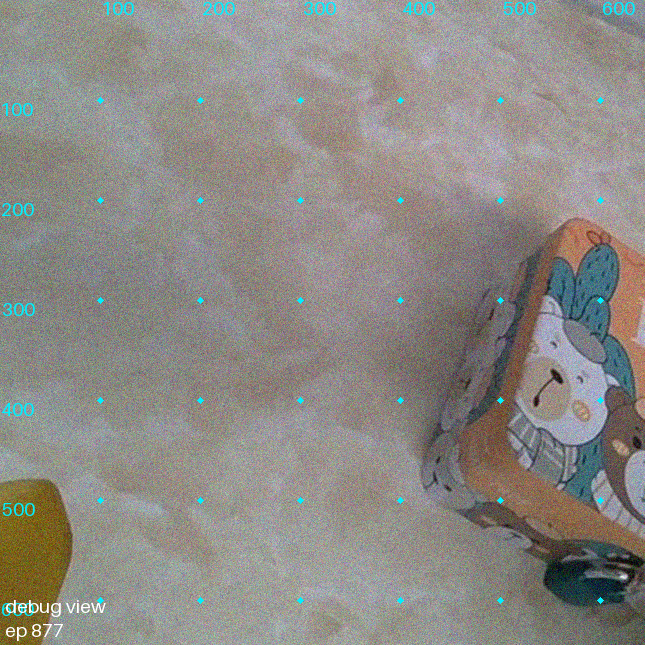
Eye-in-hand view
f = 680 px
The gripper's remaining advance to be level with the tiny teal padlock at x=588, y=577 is 12.8 cm.
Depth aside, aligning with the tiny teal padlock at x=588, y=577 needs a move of 7.7 cm right and 16.5 cm down.
